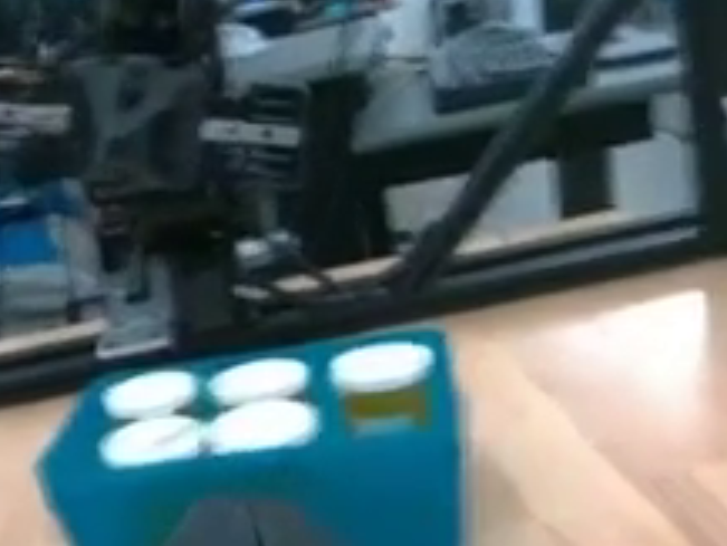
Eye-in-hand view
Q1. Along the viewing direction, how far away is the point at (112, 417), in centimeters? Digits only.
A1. 51.6

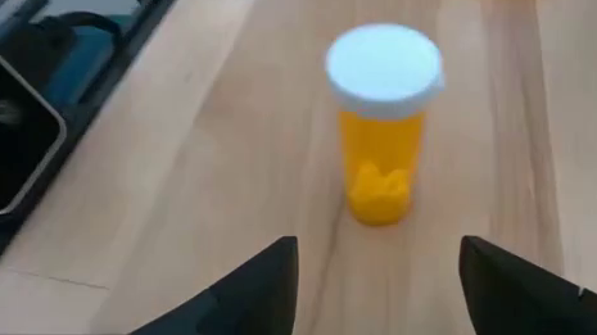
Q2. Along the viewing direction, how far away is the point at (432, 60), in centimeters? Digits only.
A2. 9.2

